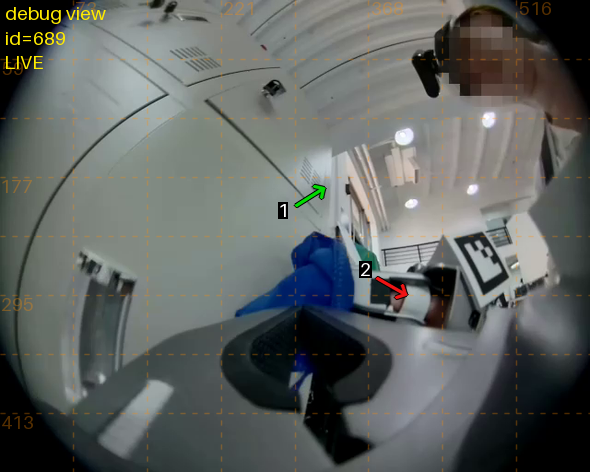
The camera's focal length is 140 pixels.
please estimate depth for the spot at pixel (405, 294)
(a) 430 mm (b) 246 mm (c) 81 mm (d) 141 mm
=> (c) 81 mm
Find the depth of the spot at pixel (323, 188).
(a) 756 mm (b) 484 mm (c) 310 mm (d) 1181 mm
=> (c) 310 mm
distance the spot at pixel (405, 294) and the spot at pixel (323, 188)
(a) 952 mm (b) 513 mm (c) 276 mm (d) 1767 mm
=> (c) 276 mm
